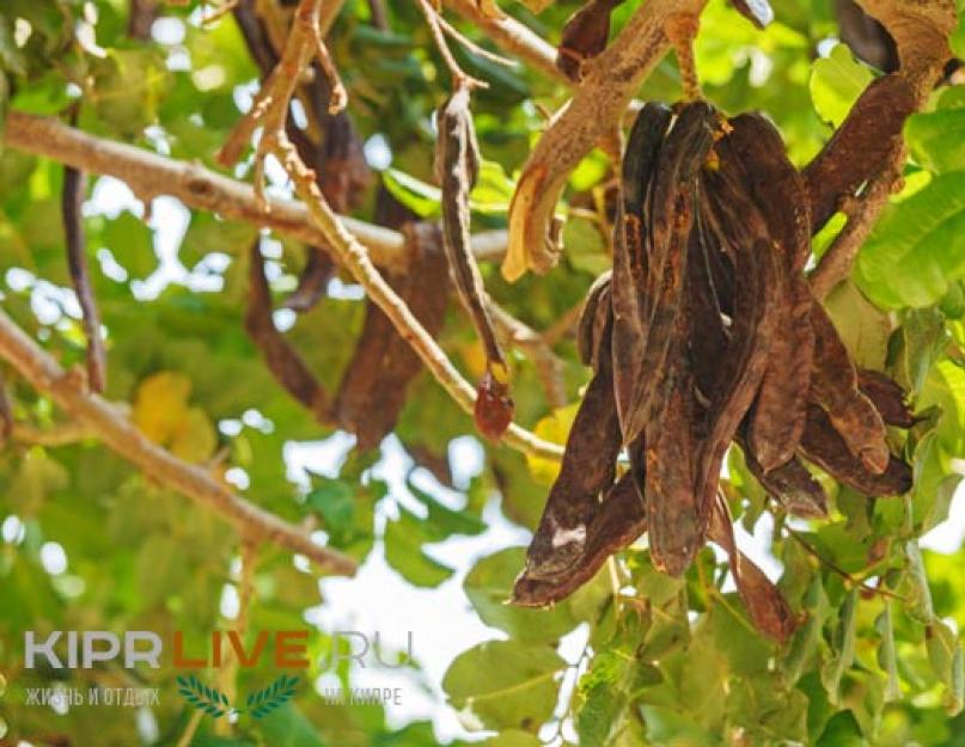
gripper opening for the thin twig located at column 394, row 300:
8 mm
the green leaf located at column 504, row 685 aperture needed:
37 mm
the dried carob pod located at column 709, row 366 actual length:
161 mm
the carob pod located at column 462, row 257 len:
135 mm
